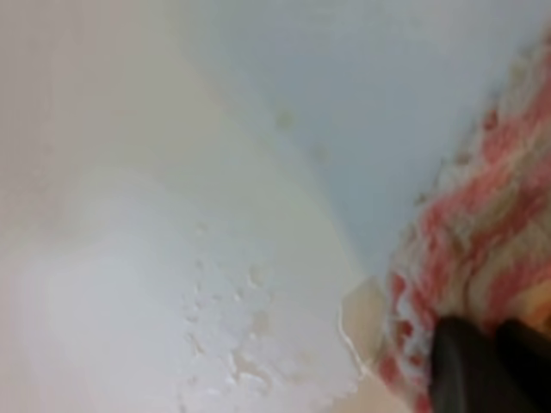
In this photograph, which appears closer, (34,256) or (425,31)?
(425,31)

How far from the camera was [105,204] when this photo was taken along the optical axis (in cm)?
17.3

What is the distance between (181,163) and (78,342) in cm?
7.5

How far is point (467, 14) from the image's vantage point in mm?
132

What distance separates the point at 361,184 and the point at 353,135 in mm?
14

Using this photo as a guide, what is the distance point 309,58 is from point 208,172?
4.4 centimetres

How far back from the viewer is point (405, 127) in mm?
139

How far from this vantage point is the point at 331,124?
0.478ft

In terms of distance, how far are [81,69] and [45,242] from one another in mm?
60

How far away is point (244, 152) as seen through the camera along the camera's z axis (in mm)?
155

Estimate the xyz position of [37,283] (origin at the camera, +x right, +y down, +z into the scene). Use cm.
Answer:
(-8.1, 2.2, 18.6)

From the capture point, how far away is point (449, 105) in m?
0.135

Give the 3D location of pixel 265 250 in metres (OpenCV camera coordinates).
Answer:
(0.000, 0.009, 0.156)

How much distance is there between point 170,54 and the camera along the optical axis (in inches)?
6.26

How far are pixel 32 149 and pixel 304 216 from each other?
0.097 m

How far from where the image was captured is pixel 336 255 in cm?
14.9

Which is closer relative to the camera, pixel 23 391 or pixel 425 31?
pixel 425 31

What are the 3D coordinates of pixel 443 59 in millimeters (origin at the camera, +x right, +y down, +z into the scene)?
(45, -41, 134)

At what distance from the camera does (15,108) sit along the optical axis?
0.586 ft

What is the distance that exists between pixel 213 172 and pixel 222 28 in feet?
0.136
